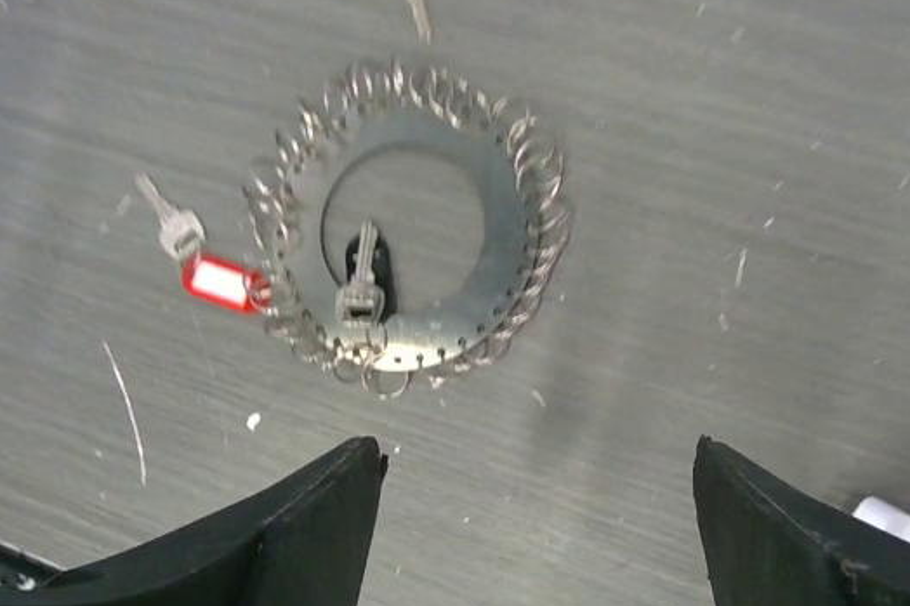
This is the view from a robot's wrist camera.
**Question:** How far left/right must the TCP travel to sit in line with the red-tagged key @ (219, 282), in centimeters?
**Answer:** Left: 16.7 centimeters

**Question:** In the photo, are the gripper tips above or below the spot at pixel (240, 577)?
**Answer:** Above

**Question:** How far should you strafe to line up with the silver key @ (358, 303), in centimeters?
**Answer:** Left: 9.1 centimeters

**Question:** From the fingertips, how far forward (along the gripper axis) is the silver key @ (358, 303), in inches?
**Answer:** 6.5 inches

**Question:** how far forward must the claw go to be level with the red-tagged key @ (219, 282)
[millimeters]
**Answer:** 180 millimeters

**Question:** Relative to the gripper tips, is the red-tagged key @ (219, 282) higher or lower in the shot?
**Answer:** Higher

